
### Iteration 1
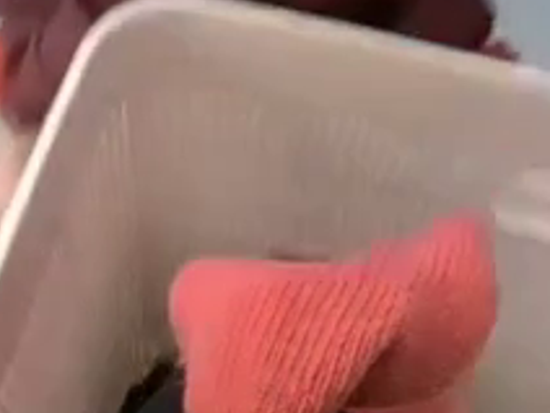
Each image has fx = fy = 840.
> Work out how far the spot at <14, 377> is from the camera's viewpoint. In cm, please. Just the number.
17.9

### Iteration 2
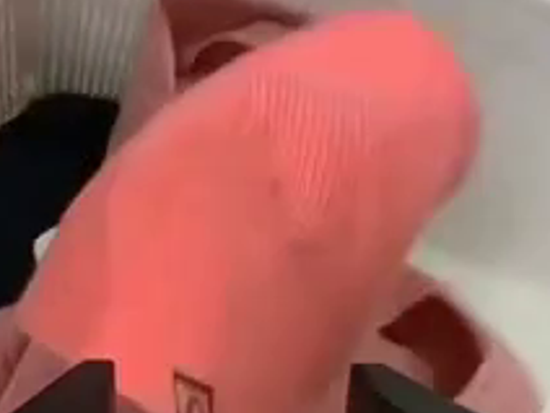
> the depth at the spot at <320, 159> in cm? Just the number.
13.3
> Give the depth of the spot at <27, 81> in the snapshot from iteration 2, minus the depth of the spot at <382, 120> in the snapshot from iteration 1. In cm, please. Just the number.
7.2
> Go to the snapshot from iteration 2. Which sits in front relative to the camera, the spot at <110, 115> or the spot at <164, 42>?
spot at <164, 42>
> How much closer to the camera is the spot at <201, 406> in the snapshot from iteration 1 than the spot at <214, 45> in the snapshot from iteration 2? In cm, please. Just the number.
16.2
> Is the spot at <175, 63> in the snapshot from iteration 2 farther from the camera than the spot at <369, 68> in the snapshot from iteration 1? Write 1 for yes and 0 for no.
1
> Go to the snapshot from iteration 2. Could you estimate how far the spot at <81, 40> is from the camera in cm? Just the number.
26.9
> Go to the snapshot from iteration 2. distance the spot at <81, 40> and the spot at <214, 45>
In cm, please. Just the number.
5.1
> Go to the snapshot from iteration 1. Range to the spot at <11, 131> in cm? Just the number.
38.8
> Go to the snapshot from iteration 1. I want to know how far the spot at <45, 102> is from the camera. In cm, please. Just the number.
39.2
